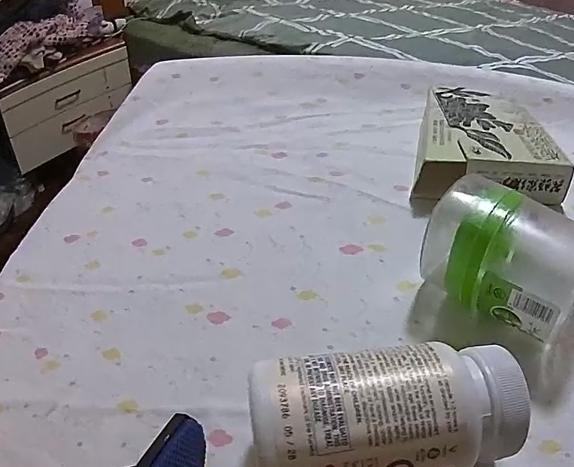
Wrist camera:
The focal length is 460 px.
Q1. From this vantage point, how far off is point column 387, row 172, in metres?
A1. 0.299

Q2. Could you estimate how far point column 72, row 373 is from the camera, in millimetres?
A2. 193

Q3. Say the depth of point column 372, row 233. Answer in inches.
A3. 9.9

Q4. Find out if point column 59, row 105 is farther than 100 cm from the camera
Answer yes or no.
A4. Yes

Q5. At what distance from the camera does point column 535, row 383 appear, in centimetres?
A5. 16.7

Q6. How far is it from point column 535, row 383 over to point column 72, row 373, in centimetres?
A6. 20.8

